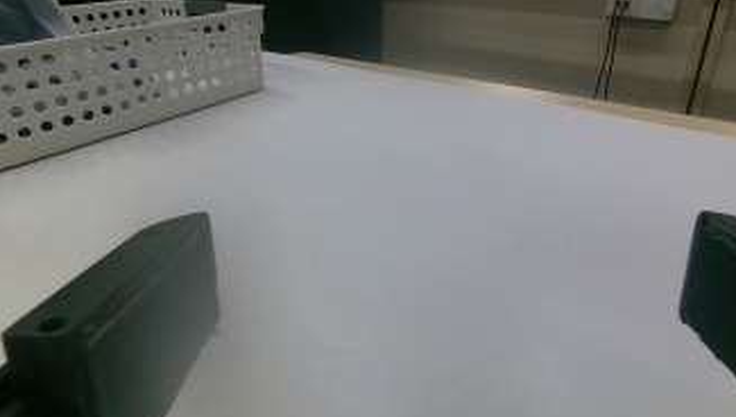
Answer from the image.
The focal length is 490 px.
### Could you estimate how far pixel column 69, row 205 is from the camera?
32.3 centimeters, roughly.

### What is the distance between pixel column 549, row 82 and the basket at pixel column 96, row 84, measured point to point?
Looks like 139.5 centimeters.

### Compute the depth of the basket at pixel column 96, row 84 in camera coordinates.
That's 39.7 centimeters.

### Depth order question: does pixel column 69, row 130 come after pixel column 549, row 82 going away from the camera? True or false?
False

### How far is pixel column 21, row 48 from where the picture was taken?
It's roughly 35.1 centimeters from the lens.

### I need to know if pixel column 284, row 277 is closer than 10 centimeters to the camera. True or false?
False

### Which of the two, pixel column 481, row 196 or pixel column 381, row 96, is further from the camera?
Pixel column 381, row 96 sits farther back.

